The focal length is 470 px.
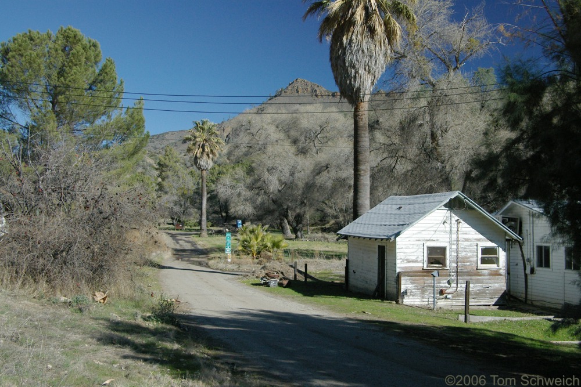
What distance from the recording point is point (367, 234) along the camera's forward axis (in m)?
18.8

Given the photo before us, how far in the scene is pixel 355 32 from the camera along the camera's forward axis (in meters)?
20.4

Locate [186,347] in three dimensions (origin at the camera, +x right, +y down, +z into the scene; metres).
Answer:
(-1.98, 2.93, 8.94)

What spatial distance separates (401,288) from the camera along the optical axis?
1720 cm

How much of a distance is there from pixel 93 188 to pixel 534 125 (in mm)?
11303

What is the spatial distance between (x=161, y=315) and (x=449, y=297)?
11.4 m

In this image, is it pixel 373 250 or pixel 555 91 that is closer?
pixel 555 91

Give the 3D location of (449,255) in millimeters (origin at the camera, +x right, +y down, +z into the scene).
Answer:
(6109, 2368, 18094)

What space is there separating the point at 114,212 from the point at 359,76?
12232 mm

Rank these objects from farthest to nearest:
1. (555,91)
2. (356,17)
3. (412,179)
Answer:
(412,179), (356,17), (555,91)

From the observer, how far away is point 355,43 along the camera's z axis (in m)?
20.4

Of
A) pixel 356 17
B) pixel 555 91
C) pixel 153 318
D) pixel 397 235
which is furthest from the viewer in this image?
pixel 356 17

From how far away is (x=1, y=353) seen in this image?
20.4ft

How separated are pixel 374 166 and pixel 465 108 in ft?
21.4

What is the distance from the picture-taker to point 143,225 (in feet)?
45.9

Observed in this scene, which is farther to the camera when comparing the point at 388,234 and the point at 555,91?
the point at 388,234

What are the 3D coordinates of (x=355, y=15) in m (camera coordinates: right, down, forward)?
(2.82, -7.69, 20.28)

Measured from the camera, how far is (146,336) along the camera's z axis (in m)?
9.19

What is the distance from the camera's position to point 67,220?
41.3 ft

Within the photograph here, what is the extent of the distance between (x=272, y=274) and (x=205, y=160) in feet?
105

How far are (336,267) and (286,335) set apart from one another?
18323 mm

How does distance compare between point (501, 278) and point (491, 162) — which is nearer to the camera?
point (491, 162)

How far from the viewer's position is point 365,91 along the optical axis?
20719mm
